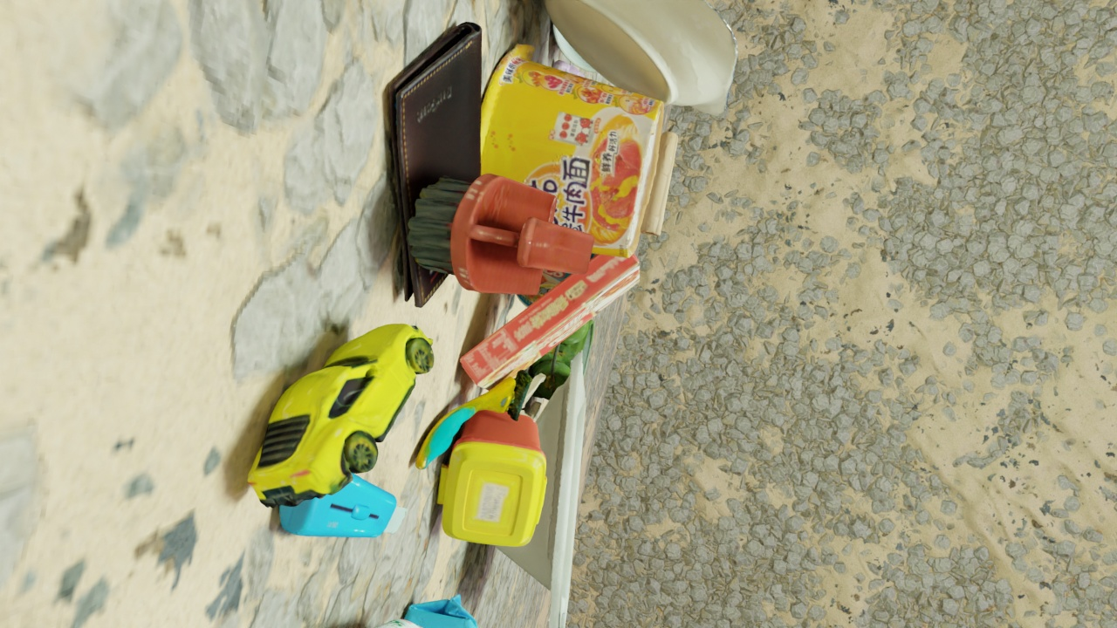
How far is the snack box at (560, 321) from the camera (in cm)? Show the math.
Opposite edges: (470, 379), (636, 256)
Actual span across the view ≈ 16.1 cm
Apparent span = √((636 − 470)² + (379 − 256)²) = 207 px
Focal length ≈ 800 px
Distance from the camera = focal length × actual span / apparent span = 800 × 16.1 / 207 = 62.2 cm
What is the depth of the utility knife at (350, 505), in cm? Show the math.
Opposite edges: (279, 509), (405, 509)
Actual span across the view ≈ 6.7 cm
Apparent span = 405 − 279 = 126 px
Distance from the camera = focal length × actual span / apparent span = 800 × 6.7 / 126 = 42.5 cm
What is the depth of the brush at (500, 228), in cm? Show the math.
Opposite edges: (414, 209), (588, 269)
Actual span across the view ≈ 9.8 cm
Apparent span = √((588 − 414)² + (269 − 209)²) = 184 px
Distance from the camera = focal length × actual span / apparent span = 800 × 9.8 / 184 = 42.6 cm
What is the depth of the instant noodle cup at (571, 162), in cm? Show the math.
Opposite edges: (481, 106), (653, 180)
Actual span across the view ≈ 13.0 cm
Apparent span = √((653 − 481)² + (180 − 106)²) = 187 px
Distance from the camera = focal length × actual span / apparent span = 800 × 13.0 / 187 = 55.6 cm
